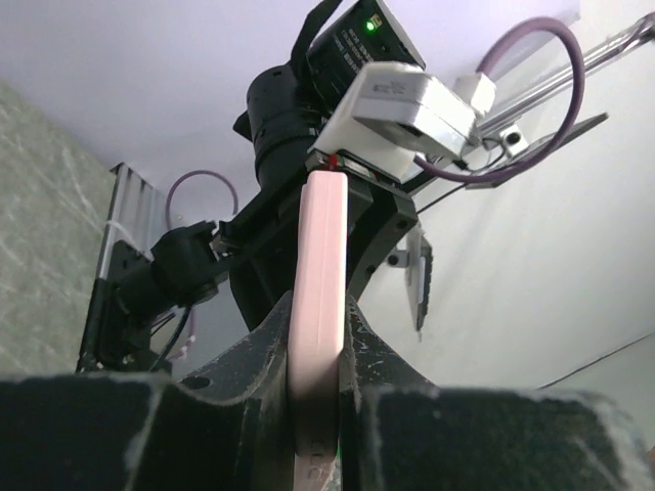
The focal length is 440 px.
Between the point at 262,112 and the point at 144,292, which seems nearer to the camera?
the point at 262,112

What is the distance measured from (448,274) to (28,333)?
1.193 metres

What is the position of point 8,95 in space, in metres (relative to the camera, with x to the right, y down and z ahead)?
(-0.413, -0.195, 0.581)

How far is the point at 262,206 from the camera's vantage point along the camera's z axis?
9.66 inches

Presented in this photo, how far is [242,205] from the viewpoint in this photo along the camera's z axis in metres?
0.858

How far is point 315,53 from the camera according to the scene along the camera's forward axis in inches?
10.50

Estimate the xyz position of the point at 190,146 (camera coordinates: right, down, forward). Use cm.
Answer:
(-23.1, -16.8, 75.6)

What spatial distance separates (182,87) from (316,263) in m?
0.665

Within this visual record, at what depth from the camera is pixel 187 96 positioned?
0.696 metres

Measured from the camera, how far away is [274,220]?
0.248 m

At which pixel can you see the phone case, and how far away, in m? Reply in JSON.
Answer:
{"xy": [317, 307], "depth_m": 0.102}

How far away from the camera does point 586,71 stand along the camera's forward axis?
806 millimetres

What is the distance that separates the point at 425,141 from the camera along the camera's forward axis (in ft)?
0.648

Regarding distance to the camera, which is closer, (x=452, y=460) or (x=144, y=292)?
(x=452, y=460)

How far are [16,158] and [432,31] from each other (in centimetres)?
65.9

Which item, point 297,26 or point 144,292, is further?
point 297,26

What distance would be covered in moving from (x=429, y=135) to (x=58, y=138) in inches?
24.38

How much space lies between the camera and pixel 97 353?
0.478 metres
